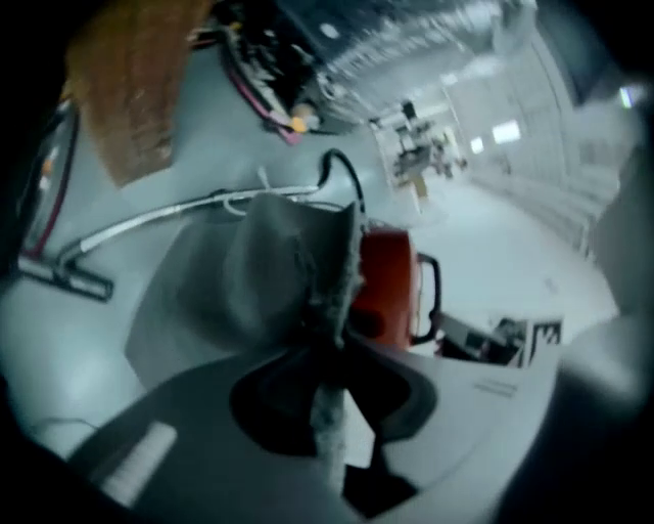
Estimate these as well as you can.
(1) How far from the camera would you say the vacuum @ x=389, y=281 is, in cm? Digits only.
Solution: 14.0
